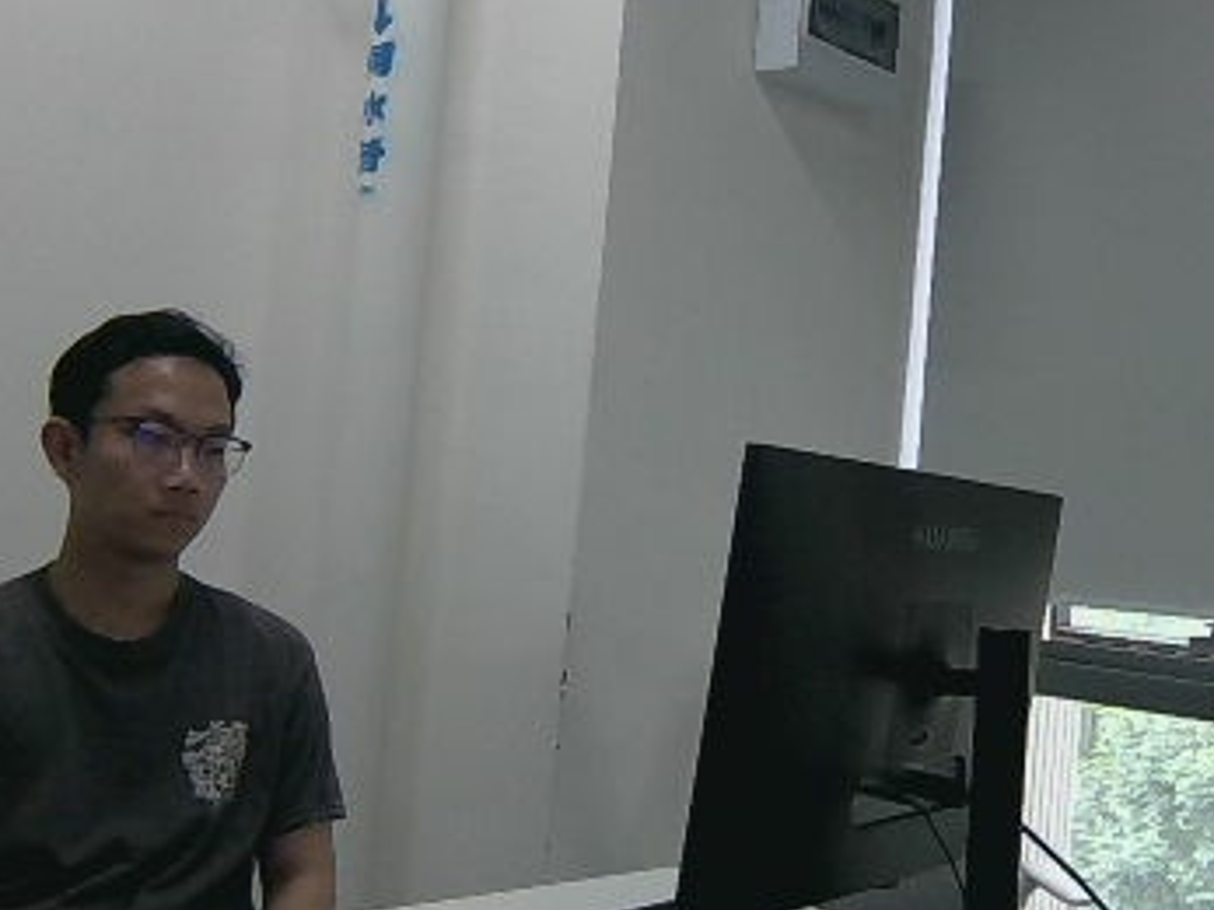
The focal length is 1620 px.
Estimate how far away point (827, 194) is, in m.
2.75
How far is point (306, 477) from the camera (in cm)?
269.4
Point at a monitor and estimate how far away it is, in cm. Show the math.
Location: (862, 750)
Endpoints: (848, 895), (914, 470)
Apparent size = √((914 - 848)² + (895 - 470)²) = 430 px
True size ≈ 31.3 cm
Depth = focal length · true size / apparent size = 1620 · 31.3 / 430 = 117.9 cm
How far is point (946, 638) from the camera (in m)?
1.26
